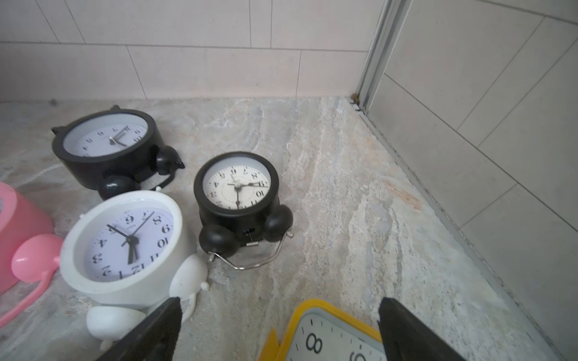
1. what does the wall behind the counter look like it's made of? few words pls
Light-coloured ceramic tiles
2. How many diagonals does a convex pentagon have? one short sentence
A convex pentagon has five diagonals.
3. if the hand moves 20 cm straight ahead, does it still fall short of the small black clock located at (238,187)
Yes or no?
No
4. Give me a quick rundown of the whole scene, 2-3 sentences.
Several small clocks in black, white and pink are lying on a pale, marble-look surface, mostly toward the left. A yellow-edged item with numbers on it pokes in at the bottom, near the dark gripper fingers. Light tiled walls meet in a corner behind the surface.
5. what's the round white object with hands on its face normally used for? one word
Timekeeping
